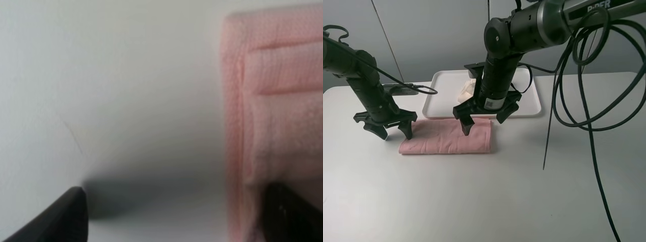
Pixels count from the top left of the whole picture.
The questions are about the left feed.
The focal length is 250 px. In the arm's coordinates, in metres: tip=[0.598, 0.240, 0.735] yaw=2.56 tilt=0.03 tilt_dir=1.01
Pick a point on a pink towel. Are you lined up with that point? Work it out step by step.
Pink towel: at (272, 116)
Where the gripper would land: (173, 194)
Error right in the image ≈ 0.037 m
Error up in the image ≈ 0.042 m
Image right, in the arm's axes = (cos(yaw), sin(yaw)) = (cos(2.56), sin(2.56)) = (-0.836, 0.549)
Image up, in the arm's axes = (-sin(yaw), cos(yaw)) = (-0.549, -0.836)
Move = error right × image right + error up × image up = 0.037 × (-0.836, 0.549) + 0.042 × (-0.549, -0.836) = (-0.054, -0.015) m
Target = tip + move = (0.598, 0.240) + (-0.054, -0.015) = (0.544, 0.225) m
Length of the move = √((-0.054)² + (-0.015)²) = 0.056 m
Lined up (within 0.02 m)? 0.056 ≥ 0.02, so no
